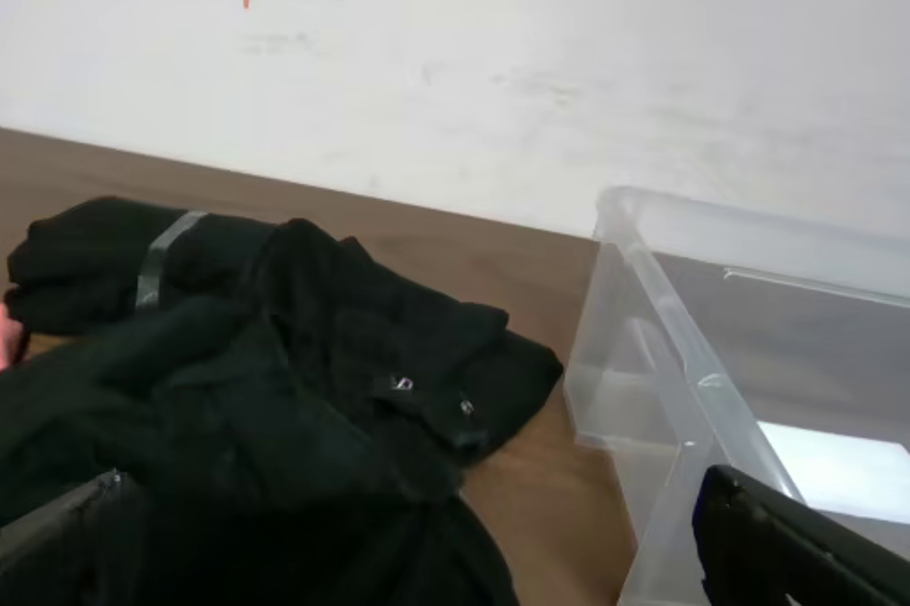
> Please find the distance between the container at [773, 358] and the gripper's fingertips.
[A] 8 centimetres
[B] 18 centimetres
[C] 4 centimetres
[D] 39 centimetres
D
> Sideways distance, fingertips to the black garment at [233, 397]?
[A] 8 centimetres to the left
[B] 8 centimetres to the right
A
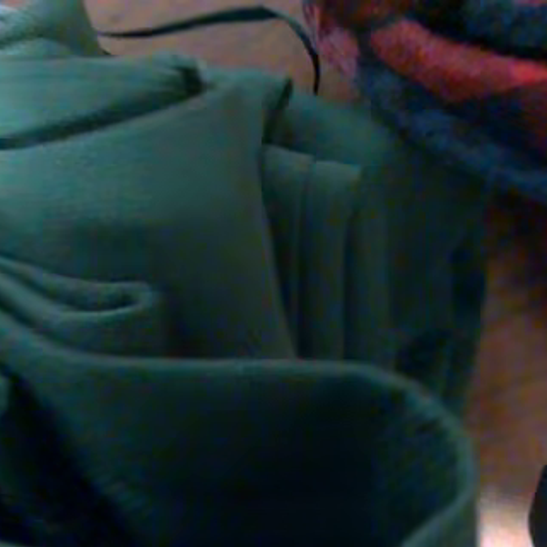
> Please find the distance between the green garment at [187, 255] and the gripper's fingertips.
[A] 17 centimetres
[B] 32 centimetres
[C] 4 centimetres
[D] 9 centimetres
C
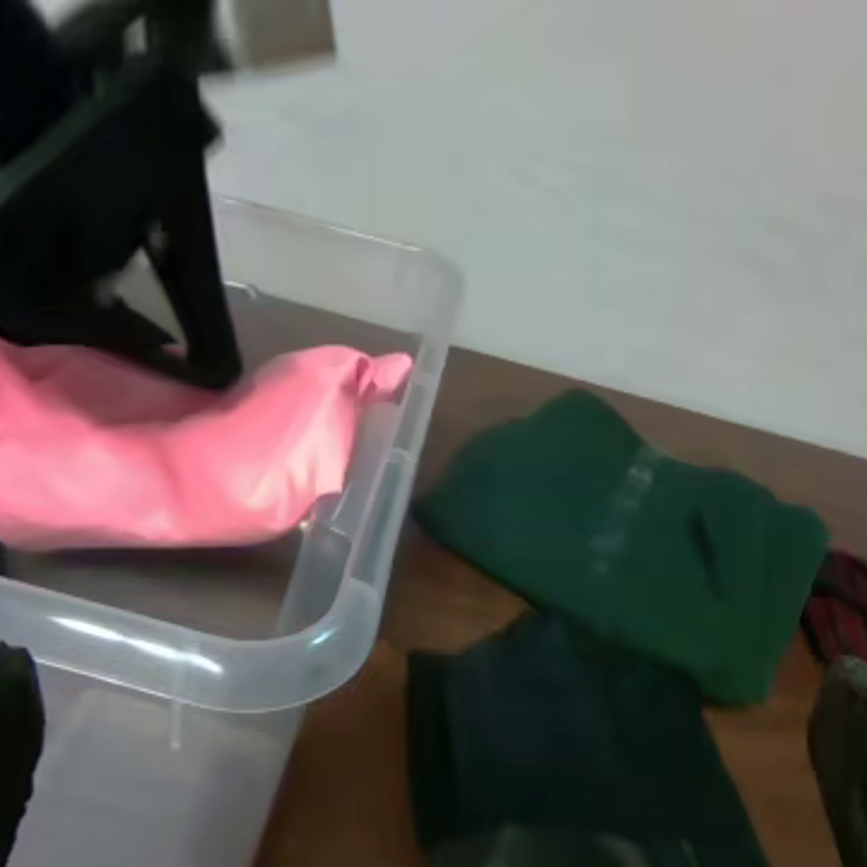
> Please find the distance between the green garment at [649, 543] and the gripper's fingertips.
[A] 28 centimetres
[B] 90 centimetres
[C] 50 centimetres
A
